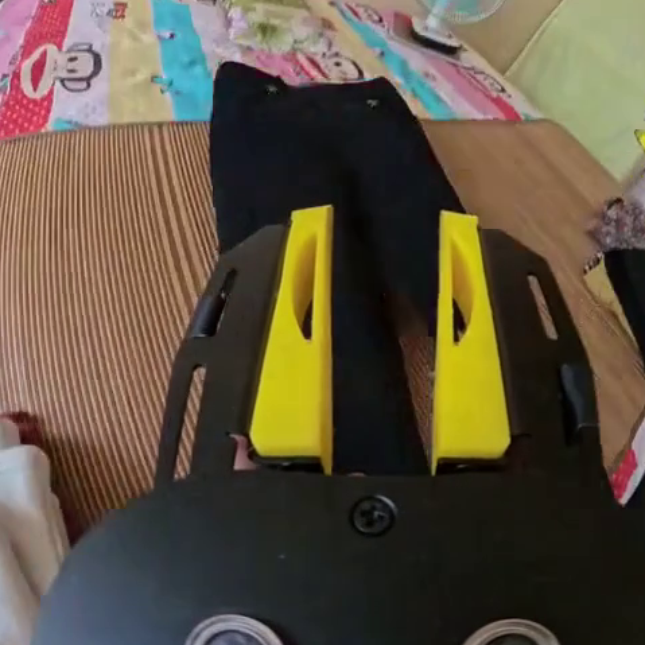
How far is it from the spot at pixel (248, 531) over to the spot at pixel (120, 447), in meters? Estimated: 0.350 m.
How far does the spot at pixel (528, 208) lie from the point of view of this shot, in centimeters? The depth is 69.5 cm.
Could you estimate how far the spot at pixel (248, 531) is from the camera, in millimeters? The spot at pixel (248, 531) sits about 56 mm away.
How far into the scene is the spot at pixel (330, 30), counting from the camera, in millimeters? About 836 mm.
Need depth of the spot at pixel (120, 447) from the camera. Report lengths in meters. It's 0.340 m away.
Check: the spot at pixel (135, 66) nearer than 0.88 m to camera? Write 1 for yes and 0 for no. 1
